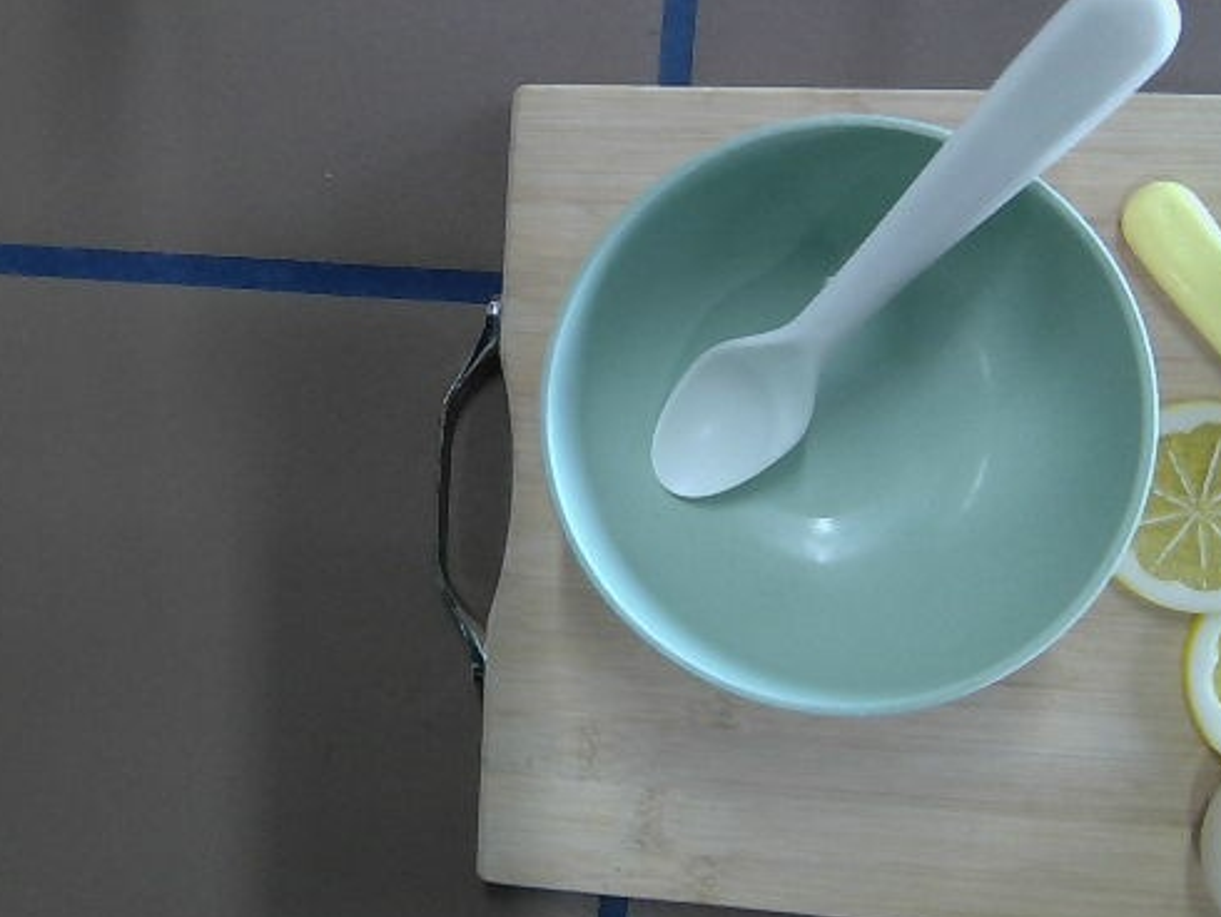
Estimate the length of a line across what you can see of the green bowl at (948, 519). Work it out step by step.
Physical span ≈ 13.5 cm
Edge pixels: (581, 278), (1118, 559)
Span in the image = √((1118 - 581)² + (559 - 278)²) = 606 px
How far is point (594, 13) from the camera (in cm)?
35.0
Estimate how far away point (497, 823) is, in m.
0.347
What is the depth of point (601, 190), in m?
0.337
